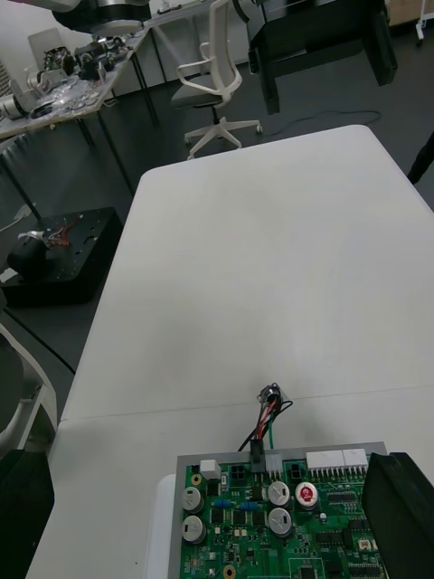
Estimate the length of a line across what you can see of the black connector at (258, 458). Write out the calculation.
True span: about 2.8 cm
Edge pixels: (258, 440), (258, 472)
Span in pixels = 472 - 440 = 32 px
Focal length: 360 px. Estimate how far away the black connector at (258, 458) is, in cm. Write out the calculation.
Depth = focal length * true span / span in pixels = 360 * 2.8 / 32 = 31.5 cm
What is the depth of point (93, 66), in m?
2.484
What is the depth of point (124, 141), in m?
3.486
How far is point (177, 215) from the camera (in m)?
0.954
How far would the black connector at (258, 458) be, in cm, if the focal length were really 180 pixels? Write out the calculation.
Depth = focal length * true span / span in pixels = 180 * 2.8 / 32 = 15.7 cm
